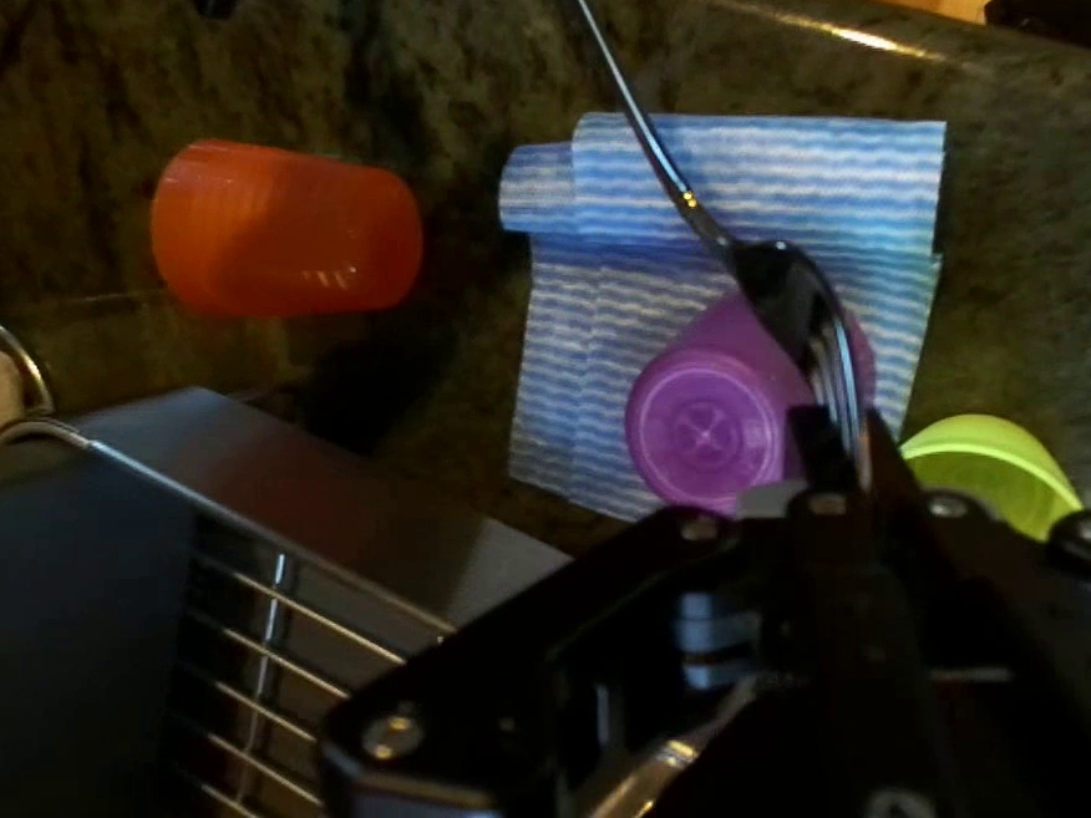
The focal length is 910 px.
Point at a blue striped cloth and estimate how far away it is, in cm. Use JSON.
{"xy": [607, 384], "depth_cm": 37.6}
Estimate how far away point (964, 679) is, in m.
0.097
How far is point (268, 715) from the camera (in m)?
0.429
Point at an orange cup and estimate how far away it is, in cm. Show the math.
Pixel: (283, 227)
Endpoints: (287, 151), (287, 318)
Apparent size = 318 - 151 = 167 px
Physical size ~ 6.8 cm
Distance from the camera = focal length * physical size / apparent size = 910 * 6.8 / 167 = 37.1 cm
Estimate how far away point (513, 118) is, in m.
0.376
